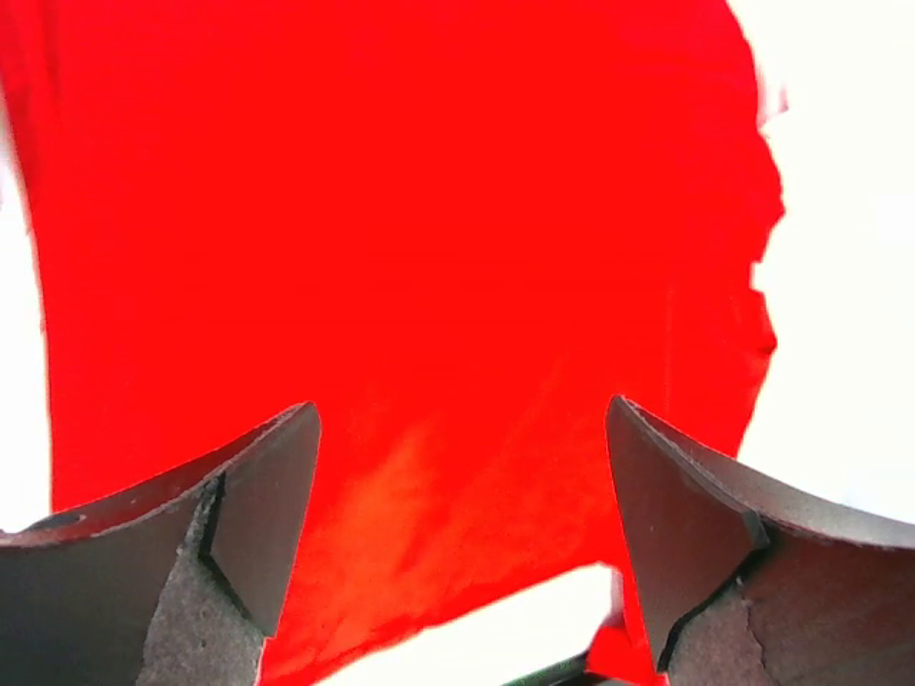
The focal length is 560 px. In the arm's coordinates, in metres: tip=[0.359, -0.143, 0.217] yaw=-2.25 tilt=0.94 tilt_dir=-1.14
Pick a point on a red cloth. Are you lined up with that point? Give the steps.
Red cloth: pixel (449, 222)
Going straight down, the gripper lands at: (279, 357)
Error right in the picture ≈ 0.117 m
Error up in the picture ≈ 0.086 m
Picture right, in the arm's axes = (cos(yaw), sin(yaw)) = (cos(-2.25), sin(-2.25)) = (-0.628, -0.778)
Picture up, in the arm's axes = (-sin(yaw), cos(yaw)) = (0.778, -0.628)
Move = error right × picture right + error up × picture up = 0.117 × (-0.628, -0.778) + 0.086 × (0.778, -0.628) = (-0.007, -0.145) m
Goal = tip + move = (0.359, -0.143) + (-0.007, -0.145) = (0.352, -0.288) m
Length of the move = √((-0.007)² + (-0.145)²) = 0.145 m
Lined up (within 0.02 m)? 0.145 ≥ 0.02, so no
